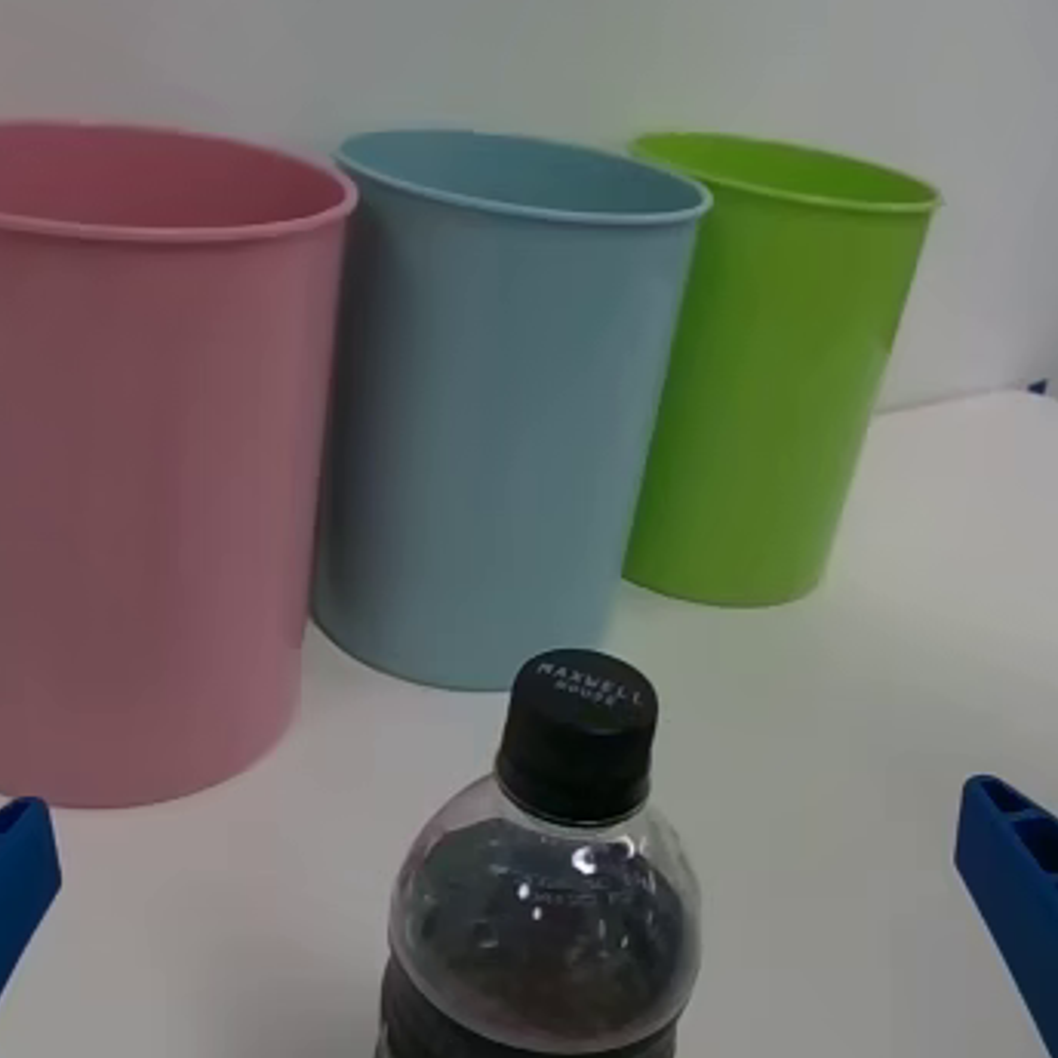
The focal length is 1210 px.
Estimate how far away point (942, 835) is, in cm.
50.0
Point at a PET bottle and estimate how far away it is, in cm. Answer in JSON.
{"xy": [527, 1031], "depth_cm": 24.1}
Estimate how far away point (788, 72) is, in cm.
72.0
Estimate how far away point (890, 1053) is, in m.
0.40
